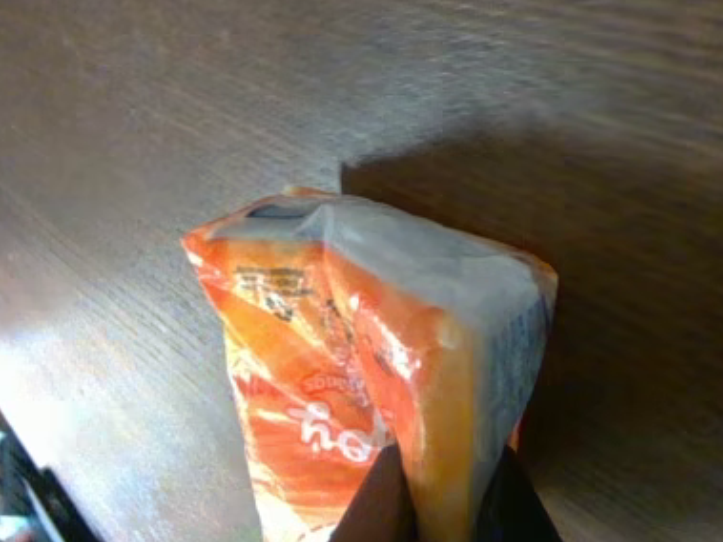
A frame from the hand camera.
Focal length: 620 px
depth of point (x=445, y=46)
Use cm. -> The camera's distance to point (x=445, y=46) comes out to 8.1 cm.
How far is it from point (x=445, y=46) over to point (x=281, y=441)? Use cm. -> The straight-line distance between point (x=445, y=46) and point (x=281, y=441) is 7.2 cm.
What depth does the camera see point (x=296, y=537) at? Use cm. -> In camera coordinates, point (x=296, y=537) has a depth of 12.0 cm.
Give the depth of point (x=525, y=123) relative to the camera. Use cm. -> In this image, the depth of point (x=525, y=123) is roughly 7.6 cm.
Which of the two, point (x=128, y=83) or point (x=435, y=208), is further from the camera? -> Of point (x=128, y=83) and point (x=435, y=208), the one farther from the camera is point (x=128, y=83).
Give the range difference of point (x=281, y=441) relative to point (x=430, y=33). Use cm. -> The depth of point (x=281, y=441) minus the depth of point (x=430, y=33) comes out to 3.0 cm.
